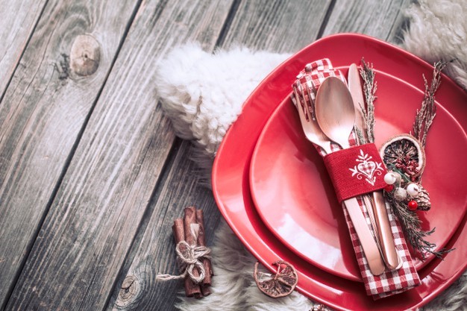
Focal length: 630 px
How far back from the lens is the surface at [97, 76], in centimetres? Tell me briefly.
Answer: 75.1 centimeters or so.
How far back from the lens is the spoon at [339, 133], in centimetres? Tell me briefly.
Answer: 65.5 centimeters or so.
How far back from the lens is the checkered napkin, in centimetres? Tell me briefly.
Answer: 62.9 centimeters or so.
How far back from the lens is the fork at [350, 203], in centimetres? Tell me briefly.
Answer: 63.7 centimeters or so.
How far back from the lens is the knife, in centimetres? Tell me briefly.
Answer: 63.6 centimeters or so.
